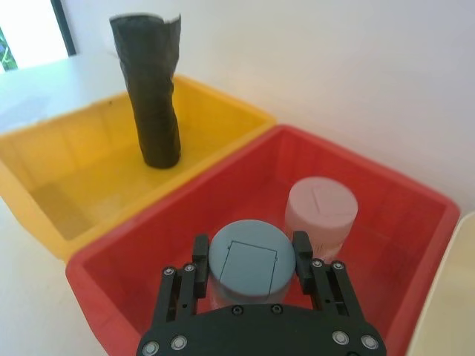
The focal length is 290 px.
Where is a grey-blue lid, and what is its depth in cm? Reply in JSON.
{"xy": [251, 259], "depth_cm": 14.7}
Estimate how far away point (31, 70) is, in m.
0.527
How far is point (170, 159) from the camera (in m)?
0.328
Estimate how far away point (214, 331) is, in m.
0.100
